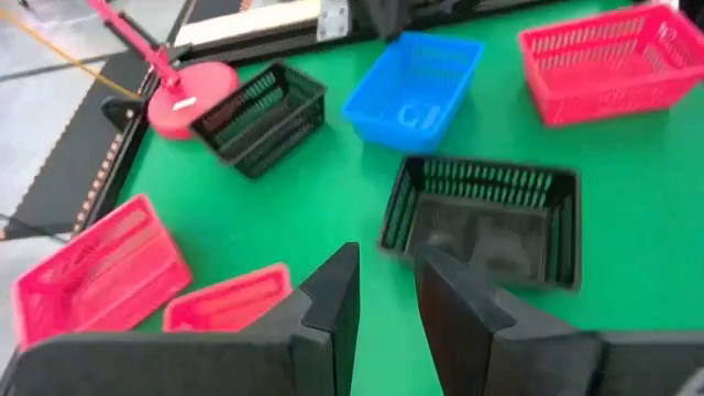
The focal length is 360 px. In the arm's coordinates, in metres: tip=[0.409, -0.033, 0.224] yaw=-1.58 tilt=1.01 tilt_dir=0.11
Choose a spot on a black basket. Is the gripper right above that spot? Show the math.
Black basket: at (495, 210)
Where the gripper would land: (421, 392)
Offset right in the picture ~ 0.092 m
Offset up in the picture ~ 0.158 m
Picture right, in the arm's axes = (cos(yaw), sin(yaw)) = (cos(-1.58), sin(-1.58)) = (-0.009, -1.000)
Picture up, in the arm's axes = (-sin(yaw), cos(yaw)) = (1.000, -0.009)
Move = offset right * picture right + offset up * picture up = 0.092 * (-0.009, -1.000) + 0.158 * (1.000, -0.009) = (0.157, -0.093) m
Target = tip + move = (0.409, -0.033) + (0.157, -0.093) = (0.566, -0.126) m
Distance to move = sqrt(0.157**2 + (-0.093)**2) = 0.182 m
Lined up (within 0.02 m)? 0.182 >= 0.02, so no
